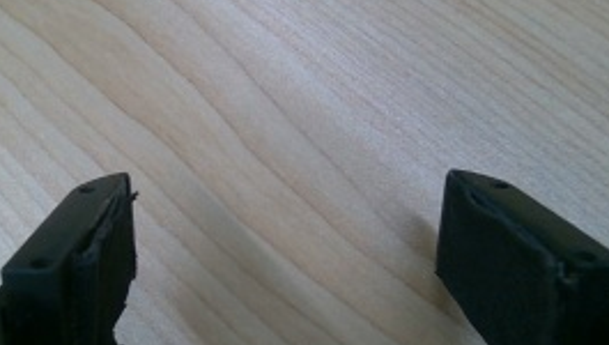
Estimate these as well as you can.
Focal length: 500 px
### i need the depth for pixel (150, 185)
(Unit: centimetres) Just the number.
12.3

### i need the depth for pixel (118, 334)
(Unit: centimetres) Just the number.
11.1

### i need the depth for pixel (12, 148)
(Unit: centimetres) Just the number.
12.6

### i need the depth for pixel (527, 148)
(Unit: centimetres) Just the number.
12.4

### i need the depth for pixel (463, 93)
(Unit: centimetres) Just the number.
12.8

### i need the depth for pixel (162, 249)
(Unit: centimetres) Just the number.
11.7

